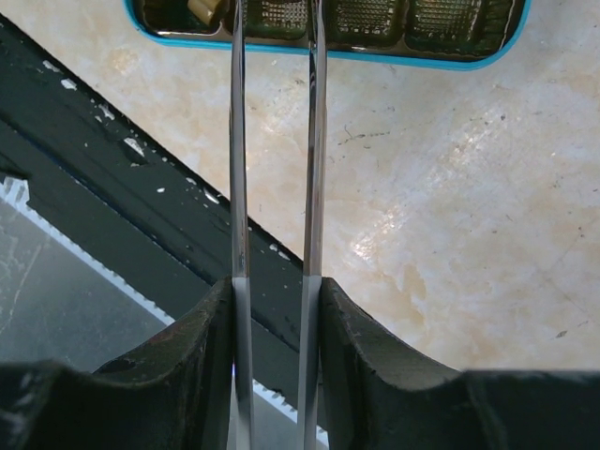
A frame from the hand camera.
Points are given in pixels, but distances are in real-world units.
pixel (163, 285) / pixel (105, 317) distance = 7.6 cm.
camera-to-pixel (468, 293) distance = 28.5 cm.
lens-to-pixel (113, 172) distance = 29.9 cm.
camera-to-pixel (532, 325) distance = 28.5 cm.
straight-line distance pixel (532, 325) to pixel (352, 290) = 12.7 cm.
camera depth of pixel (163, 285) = 33.0 cm.
